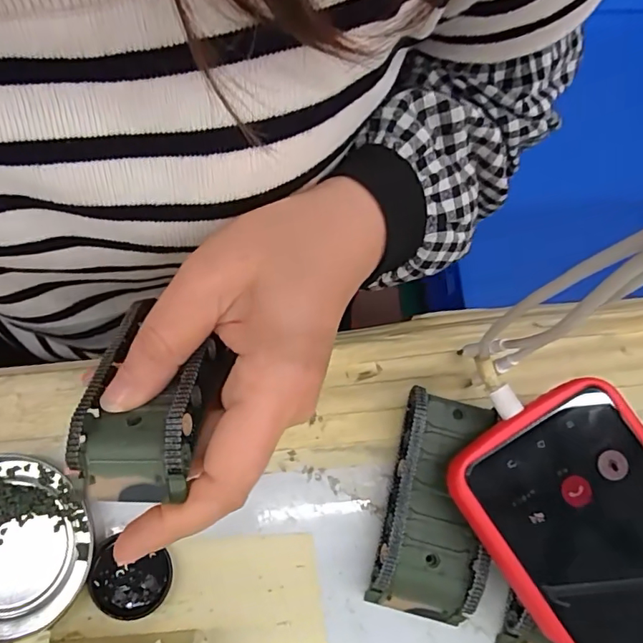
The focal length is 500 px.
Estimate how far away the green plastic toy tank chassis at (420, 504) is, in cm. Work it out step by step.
Edge pixels: (465, 403), (418, 615)
Actual span ≈ 9.7 cm
Apparent span = √((465 − 418)² + (615 − 403)²) = 217 px
Depth = focal length × actual span / apparent span = 500 × 9.7 / 217 = 22.4 cm
